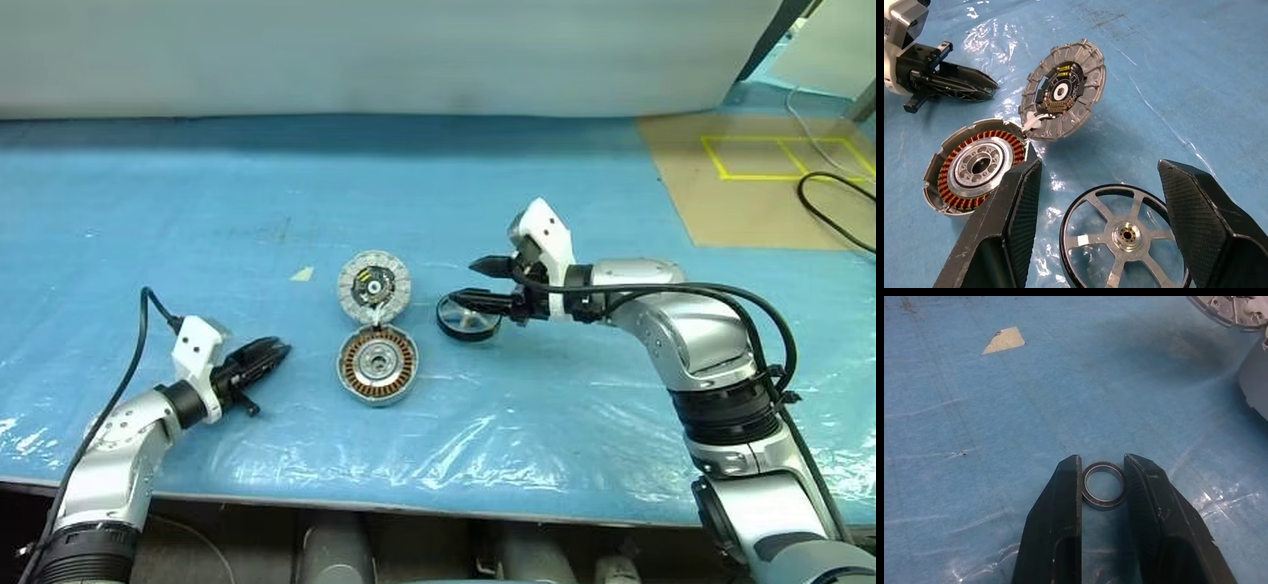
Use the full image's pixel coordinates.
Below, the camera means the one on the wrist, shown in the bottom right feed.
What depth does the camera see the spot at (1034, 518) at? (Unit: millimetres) 68
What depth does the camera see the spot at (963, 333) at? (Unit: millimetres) 162
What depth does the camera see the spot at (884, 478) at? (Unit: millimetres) 95
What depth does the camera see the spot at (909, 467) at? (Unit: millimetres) 100
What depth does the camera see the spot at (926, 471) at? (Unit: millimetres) 100
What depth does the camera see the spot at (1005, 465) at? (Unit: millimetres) 105
